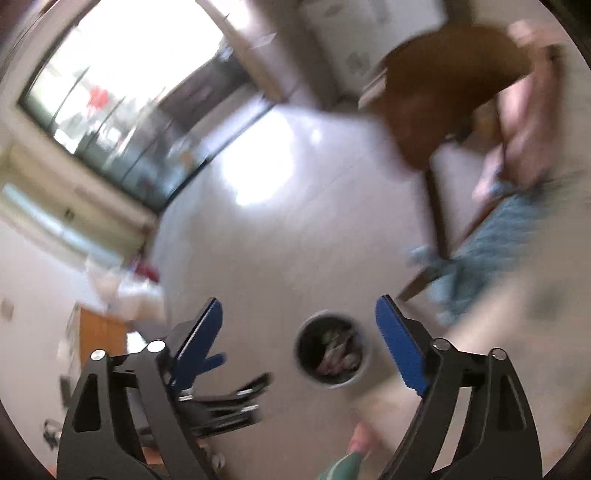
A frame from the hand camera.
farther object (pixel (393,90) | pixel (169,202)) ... Pixel (169,202)
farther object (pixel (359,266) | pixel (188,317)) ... Pixel (188,317)
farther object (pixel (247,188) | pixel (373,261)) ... Pixel (247,188)
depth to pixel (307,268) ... 102.3 centimetres
